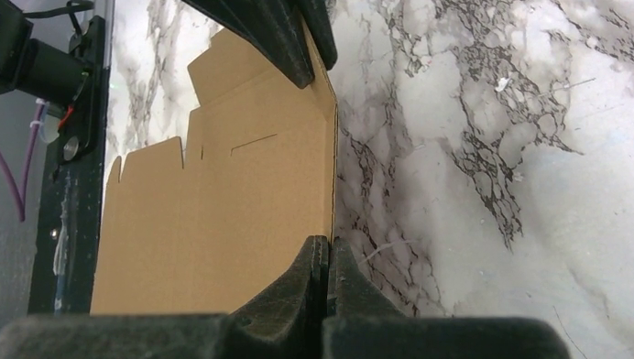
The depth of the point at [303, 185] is 7.2 inches.
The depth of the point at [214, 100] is 10.4 inches.
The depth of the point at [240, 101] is 9.5 inches.
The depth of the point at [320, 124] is 7.2 inches.
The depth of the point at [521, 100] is 8.3 inches.
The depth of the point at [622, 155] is 6.9 inches.
